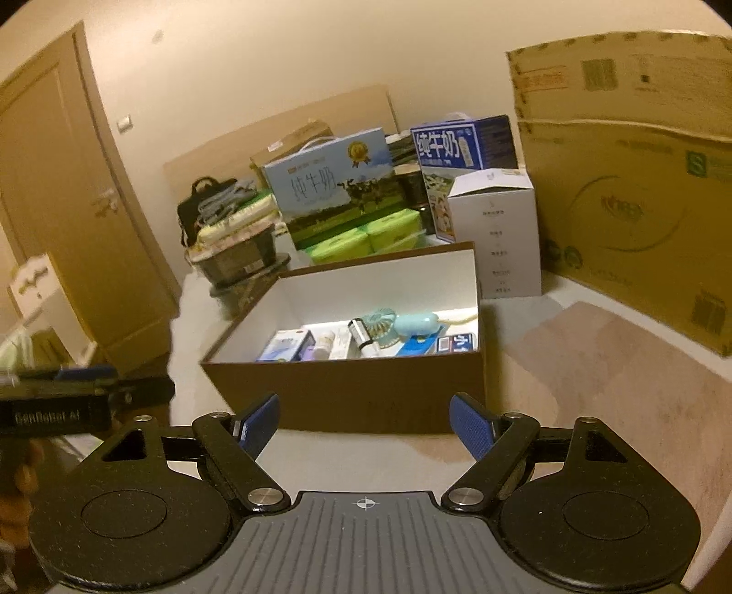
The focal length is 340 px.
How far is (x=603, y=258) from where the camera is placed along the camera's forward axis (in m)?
0.43

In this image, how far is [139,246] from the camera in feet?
5.02

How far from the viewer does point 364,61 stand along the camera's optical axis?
157.6 centimetres

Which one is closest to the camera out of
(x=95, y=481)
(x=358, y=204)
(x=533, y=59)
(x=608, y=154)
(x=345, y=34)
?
(x=95, y=481)

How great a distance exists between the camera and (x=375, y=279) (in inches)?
21.38

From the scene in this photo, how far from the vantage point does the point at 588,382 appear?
0.34 m

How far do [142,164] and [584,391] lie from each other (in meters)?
1.99

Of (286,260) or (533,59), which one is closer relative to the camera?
(533,59)

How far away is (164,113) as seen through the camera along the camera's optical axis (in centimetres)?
132.5

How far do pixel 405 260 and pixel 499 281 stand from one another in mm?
158

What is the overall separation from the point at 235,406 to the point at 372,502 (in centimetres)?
42.3

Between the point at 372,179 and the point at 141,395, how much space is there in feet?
2.18

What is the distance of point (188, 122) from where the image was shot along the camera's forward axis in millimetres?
1400

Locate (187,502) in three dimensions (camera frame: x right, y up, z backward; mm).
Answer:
(-33, -35, -50)

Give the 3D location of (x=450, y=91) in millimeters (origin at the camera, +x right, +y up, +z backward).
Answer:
(395, 1048, -1312)

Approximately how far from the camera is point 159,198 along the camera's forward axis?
4.925ft

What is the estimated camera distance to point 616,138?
0.996 feet

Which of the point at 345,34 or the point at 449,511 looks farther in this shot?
the point at 345,34

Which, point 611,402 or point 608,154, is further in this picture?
point 608,154

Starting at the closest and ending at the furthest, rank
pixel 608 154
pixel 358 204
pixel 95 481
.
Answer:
pixel 95 481, pixel 608 154, pixel 358 204

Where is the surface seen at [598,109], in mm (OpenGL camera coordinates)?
(303, 269, -306)

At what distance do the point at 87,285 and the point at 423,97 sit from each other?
6.881ft

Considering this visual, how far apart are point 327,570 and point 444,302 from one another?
1.694 ft
